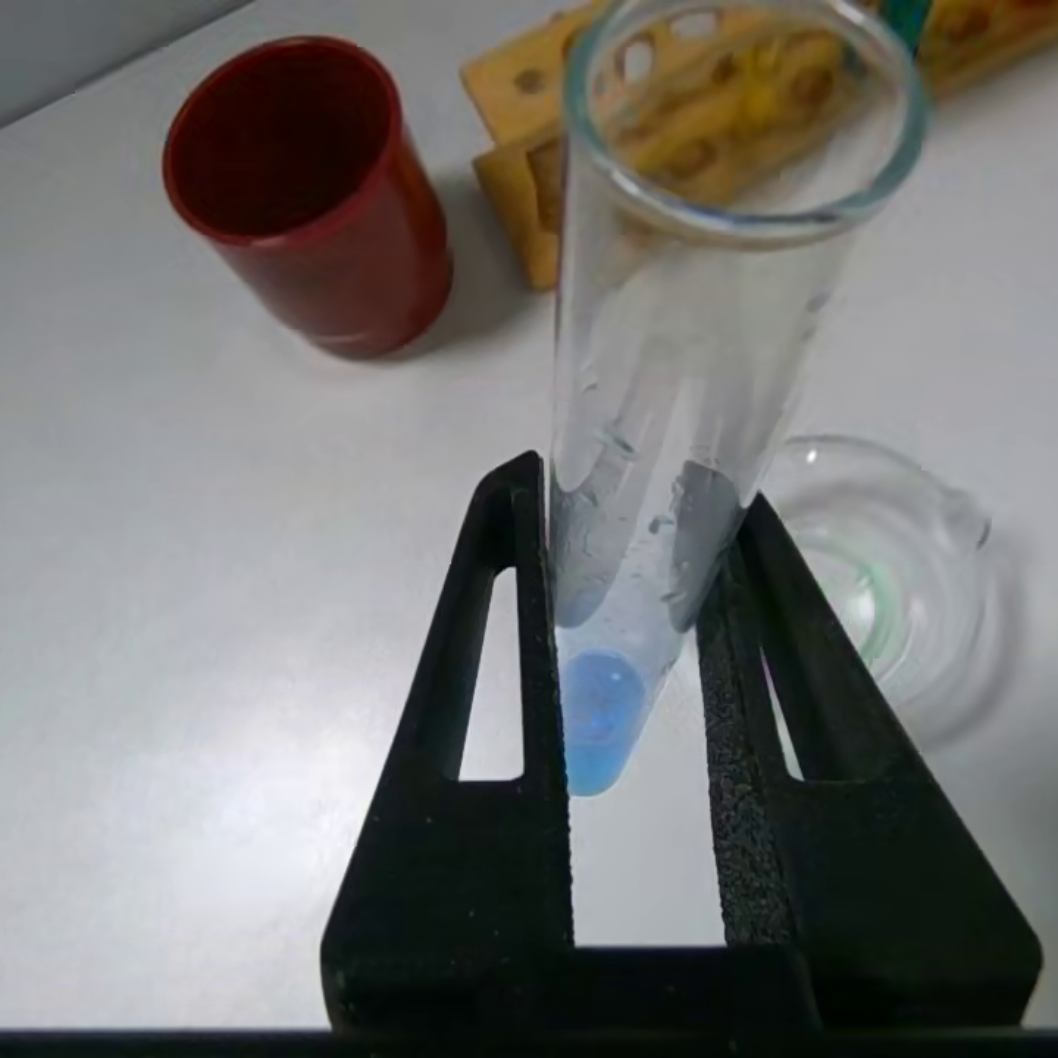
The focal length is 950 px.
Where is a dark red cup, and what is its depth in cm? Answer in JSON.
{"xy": [300, 188], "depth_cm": 36.6}
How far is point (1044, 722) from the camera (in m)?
0.291
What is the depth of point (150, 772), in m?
0.345
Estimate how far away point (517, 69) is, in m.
0.298
